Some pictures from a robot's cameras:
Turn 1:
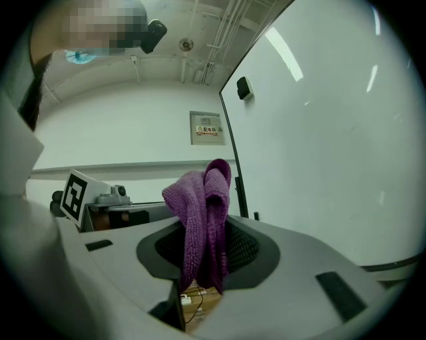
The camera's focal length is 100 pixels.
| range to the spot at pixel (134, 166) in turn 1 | 1.04m |
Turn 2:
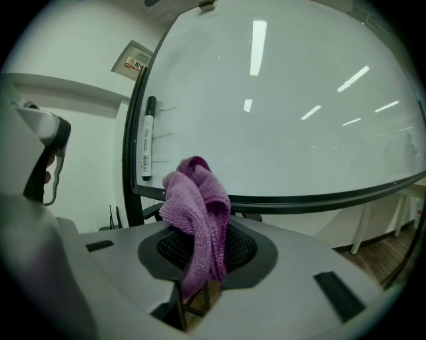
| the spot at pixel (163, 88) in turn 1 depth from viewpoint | 1.36m |
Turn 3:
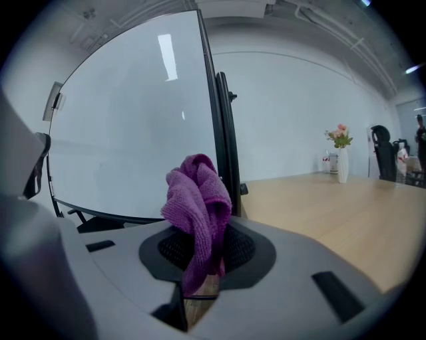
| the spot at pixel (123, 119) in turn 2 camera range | 0.66m |
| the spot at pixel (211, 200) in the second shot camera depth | 0.08m |
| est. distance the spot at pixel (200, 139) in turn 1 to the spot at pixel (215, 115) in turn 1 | 0.53m |
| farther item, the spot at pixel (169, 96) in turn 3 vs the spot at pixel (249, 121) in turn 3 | The spot at pixel (249, 121) in turn 3 |
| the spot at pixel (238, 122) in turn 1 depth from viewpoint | 0.45m |
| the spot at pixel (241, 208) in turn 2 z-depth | 0.11m |
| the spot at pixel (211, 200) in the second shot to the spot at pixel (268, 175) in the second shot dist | 0.06m |
